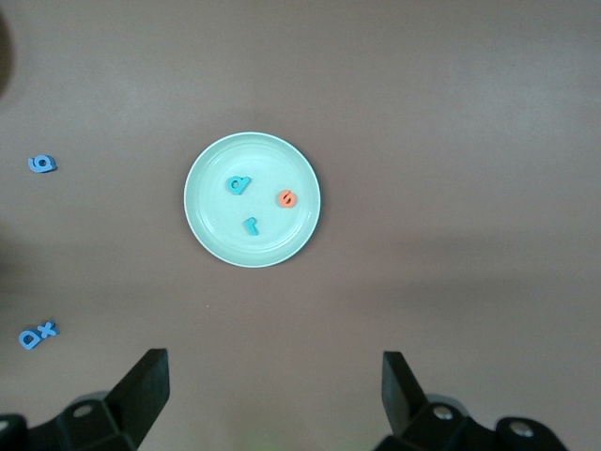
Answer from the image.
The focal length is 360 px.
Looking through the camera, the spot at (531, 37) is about 0.51 metres away.
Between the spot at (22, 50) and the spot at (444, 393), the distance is 0.84 metres.
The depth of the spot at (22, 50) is 0.51 metres.
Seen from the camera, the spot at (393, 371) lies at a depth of 0.13 metres.
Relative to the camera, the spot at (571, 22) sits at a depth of 0.51 metres.
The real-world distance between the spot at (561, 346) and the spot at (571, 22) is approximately 0.50 metres.
